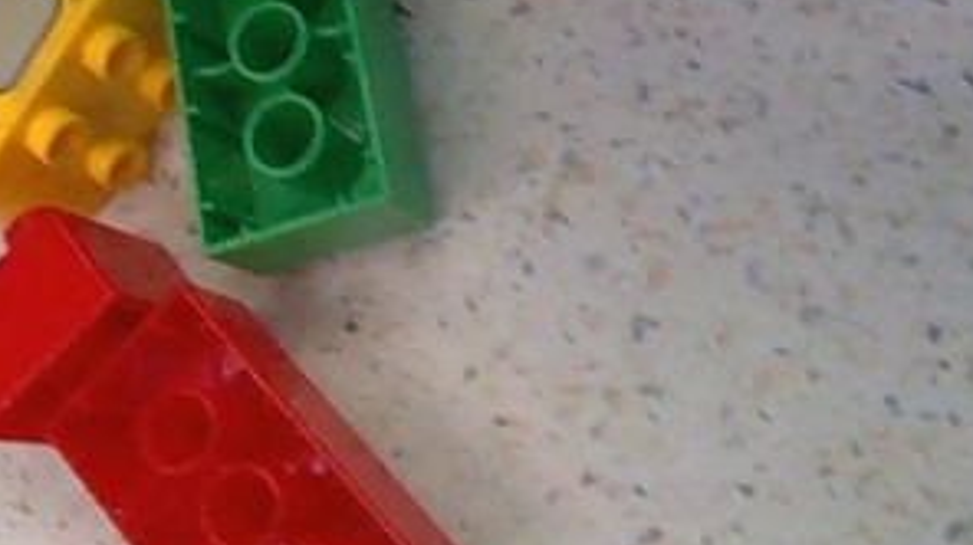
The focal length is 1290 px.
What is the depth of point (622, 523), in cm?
19.2
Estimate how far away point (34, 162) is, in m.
0.206
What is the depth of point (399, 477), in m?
0.203
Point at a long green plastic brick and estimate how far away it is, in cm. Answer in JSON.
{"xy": [310, 169], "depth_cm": 19.6}
